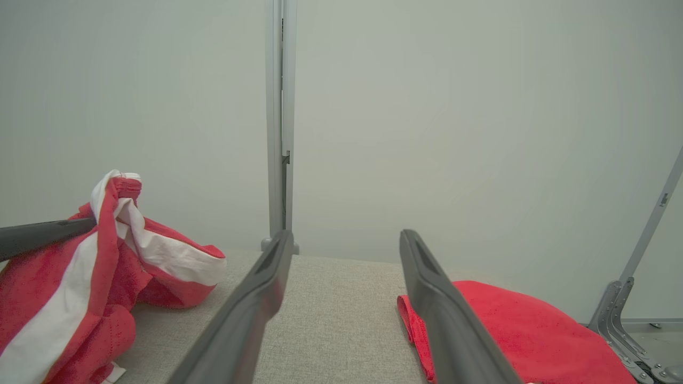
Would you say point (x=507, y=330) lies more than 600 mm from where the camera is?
no
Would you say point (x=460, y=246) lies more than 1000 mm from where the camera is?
no
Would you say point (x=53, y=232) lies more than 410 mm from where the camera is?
no
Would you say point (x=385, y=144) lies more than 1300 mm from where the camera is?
no
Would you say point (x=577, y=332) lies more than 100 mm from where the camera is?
yes
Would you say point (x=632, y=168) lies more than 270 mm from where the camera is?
yes
